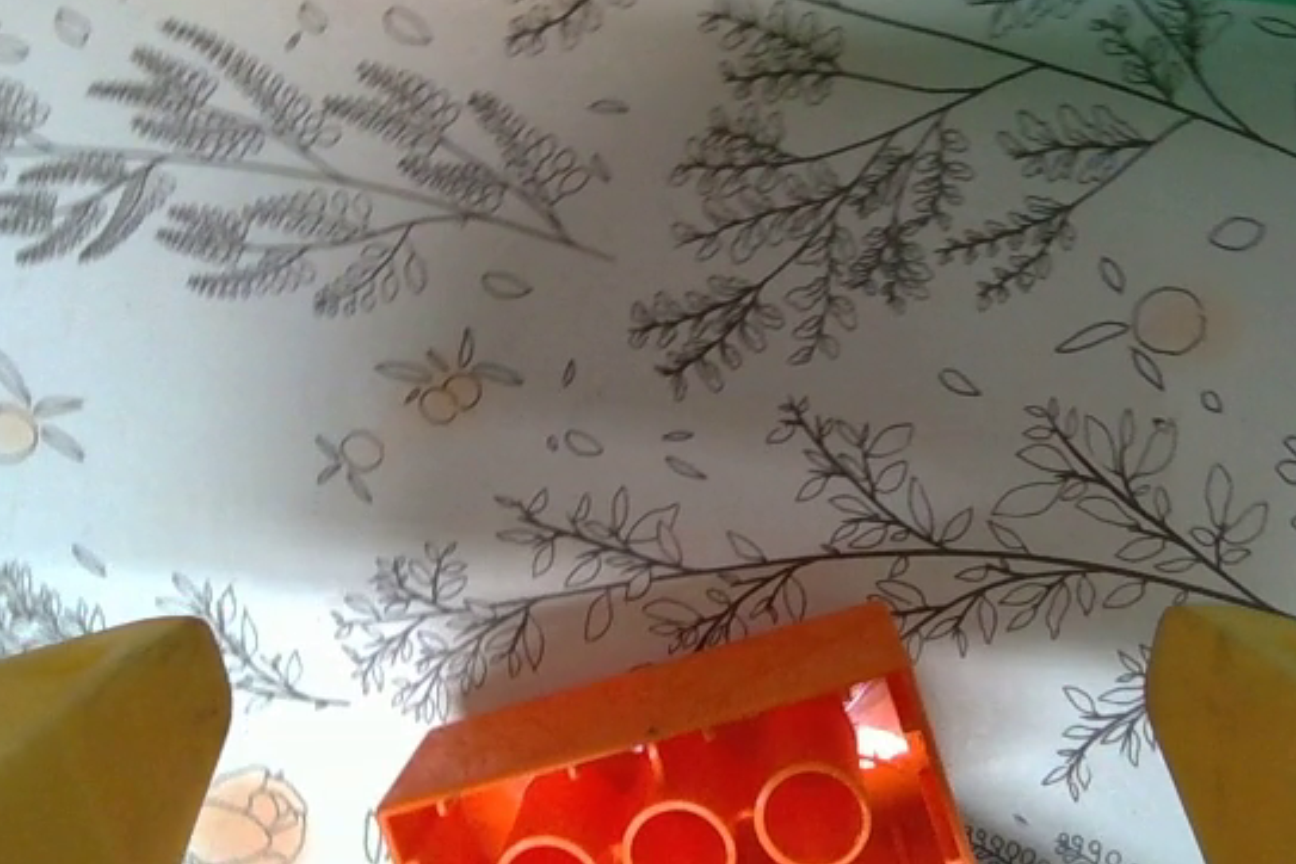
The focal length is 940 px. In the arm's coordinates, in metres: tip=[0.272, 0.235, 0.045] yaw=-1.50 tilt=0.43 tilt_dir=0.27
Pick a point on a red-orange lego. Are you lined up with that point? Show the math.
Red-orange lego: at (776, 753)
Spot straight below the gripper: (705, 561)
Offset right in the picture ≈ 0.010 m
Offset up in the picture ≈ -0.018 m
Picture right, in the arm's axes = (cos(yaw), sin(yaw)) = (cos(-1.50), sin(-1.50)) = (0.071, -0.997)
Picture up, in the arm's axes = (-sin(yaw), cos(yaw)) = (0.997, 0.071)
Move = offset right × picture right + offset up × picture up = 0.010 × (0.071, -0.997) + (-0.018) × (0.997, 0.071) = (-0.017, -0.011) m
Goal = tip + move = (0.272, 0.235) + (-0.017, -0.011) = (0.255, 0.224) m
Distance to move = √((-0.017)² + (-0.011)²) = 0.02025 m
Lined up (within 0.02 m)? 0.02025 ≥ 0.02, so no
